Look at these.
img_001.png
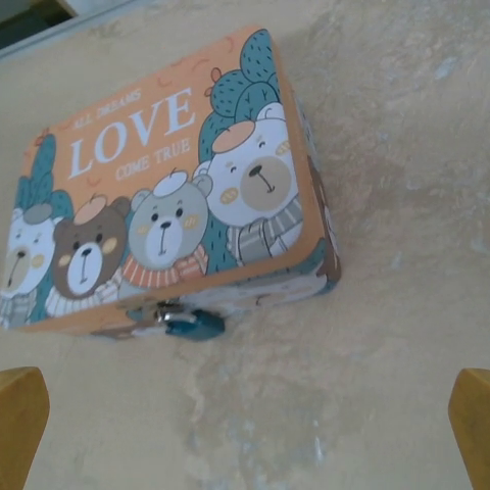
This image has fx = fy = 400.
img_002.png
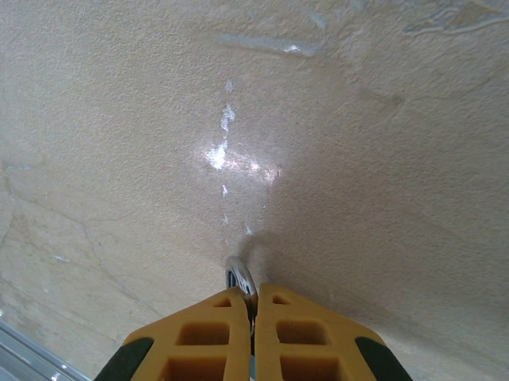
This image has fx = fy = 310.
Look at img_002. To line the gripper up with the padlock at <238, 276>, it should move 5mm to the left and 7mm up.
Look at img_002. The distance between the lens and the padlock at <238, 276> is 93mm.
